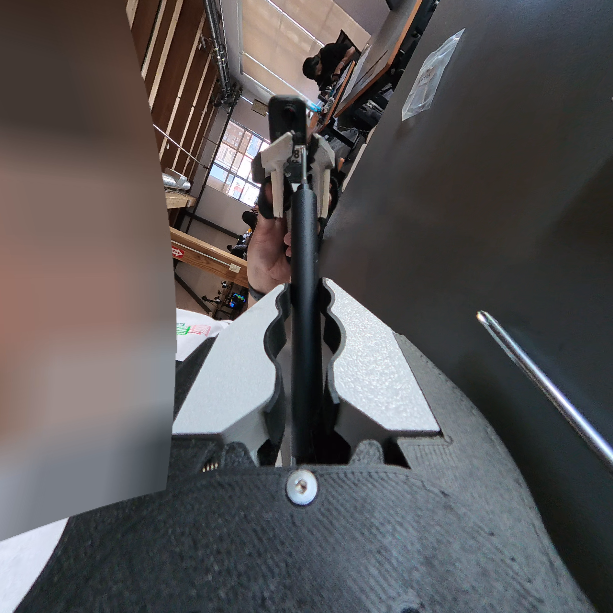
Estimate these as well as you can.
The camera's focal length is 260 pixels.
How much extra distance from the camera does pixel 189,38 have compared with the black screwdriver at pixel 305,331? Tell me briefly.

4.2 m, approximately.

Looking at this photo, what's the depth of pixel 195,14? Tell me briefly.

It's about 4.3 m away.

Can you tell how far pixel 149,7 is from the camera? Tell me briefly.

Estimated at 3.3 m.

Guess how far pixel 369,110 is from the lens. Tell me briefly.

I'd say 3.1 m.

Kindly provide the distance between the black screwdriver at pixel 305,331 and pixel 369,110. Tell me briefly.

Best guess: 3.9 m.

